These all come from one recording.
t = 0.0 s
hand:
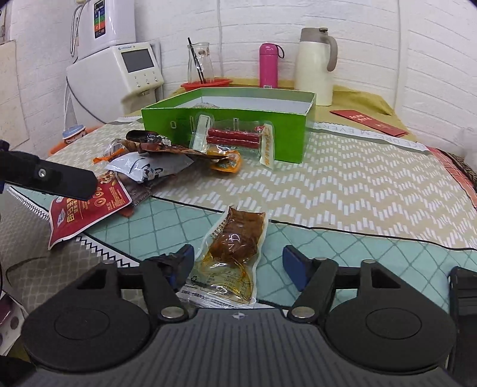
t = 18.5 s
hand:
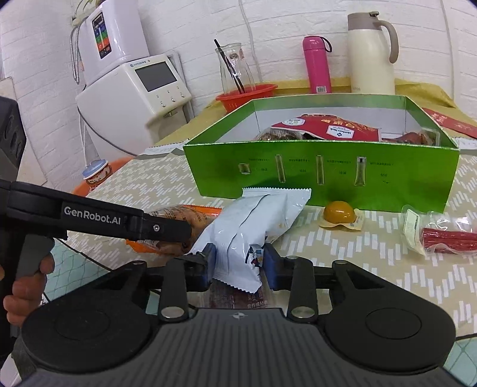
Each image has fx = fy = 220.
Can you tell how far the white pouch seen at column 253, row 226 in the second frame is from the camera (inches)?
about 5.6 inches
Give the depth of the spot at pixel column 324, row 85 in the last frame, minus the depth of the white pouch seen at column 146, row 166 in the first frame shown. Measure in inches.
11.8 inches
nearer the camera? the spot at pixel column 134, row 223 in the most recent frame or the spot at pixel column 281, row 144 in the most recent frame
the spot at pixel column 134, row 223 in the most recent frame
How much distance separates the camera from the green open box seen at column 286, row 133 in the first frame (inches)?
about 11.0 inches
